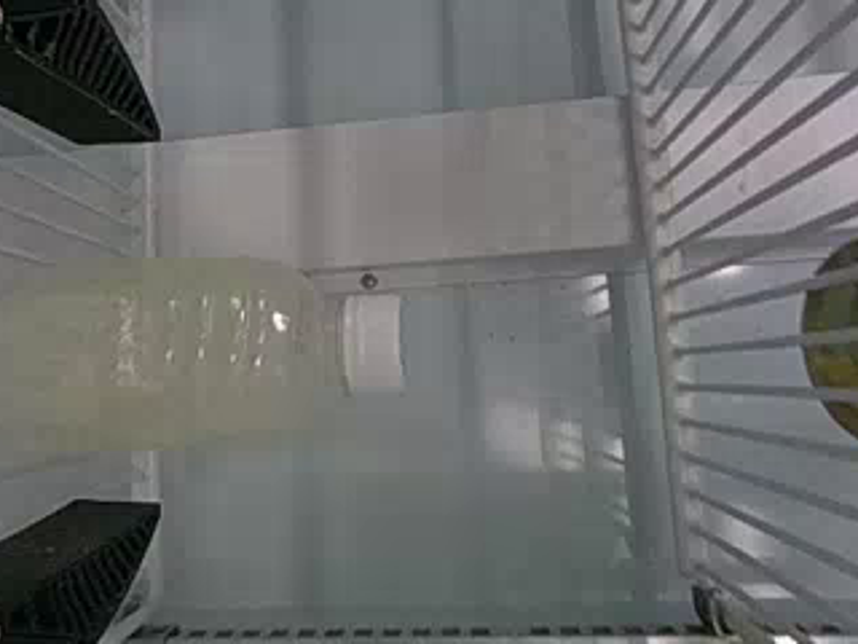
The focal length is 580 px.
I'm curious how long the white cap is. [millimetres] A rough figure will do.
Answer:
I make the white cap about 28 mm.
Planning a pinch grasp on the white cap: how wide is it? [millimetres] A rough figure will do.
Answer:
The white cap: about 17 mm.
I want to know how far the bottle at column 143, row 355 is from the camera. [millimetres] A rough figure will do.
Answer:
Roughly 169 mm from the viewpoint.
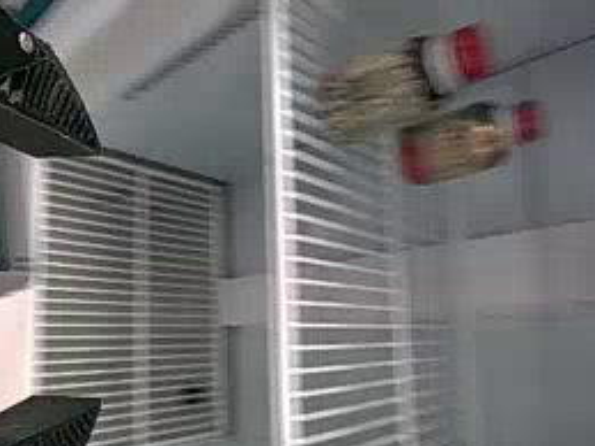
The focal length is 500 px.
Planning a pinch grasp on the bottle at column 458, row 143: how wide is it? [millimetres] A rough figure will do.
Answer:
The bottle at column 458, row 143: about 56 mm.
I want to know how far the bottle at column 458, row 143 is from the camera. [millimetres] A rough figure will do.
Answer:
Roughly 471 mm from the viewpoint.
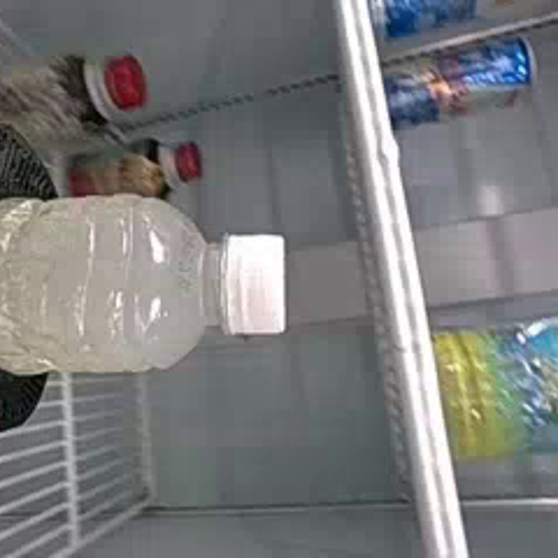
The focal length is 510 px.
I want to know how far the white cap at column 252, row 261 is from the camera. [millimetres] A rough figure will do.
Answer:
Roughly 149 mm from the viewpoint.
